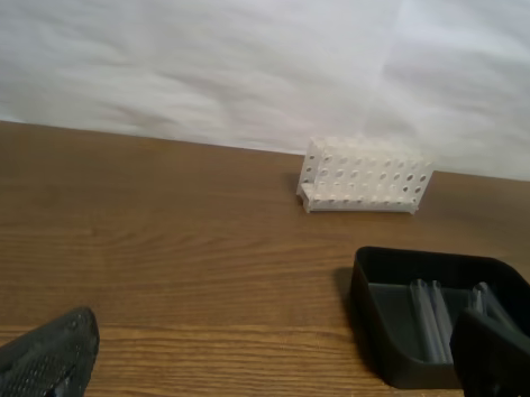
Q: Wider than 0.07 m? I mean the rack. Return a boolean.
A: True
Q: How long is the rack physically, in m? Tell me briefly.
A: Roughly 0.183 m at its longest.
Q: I want to know how far the tray is from the camera. Answer in m. Tell me briefly.
A: About 0.301 m from the camera.
Q: I'd like the distance from the camera to the rack. Answer in m. Tell me briefly.
A: Estimated at 0.493 m.
Q: how far is it the tray at (381, 320) to the rack at (364, 175)
Answer in m. Tell me briefly.
A: approx 0.235 m
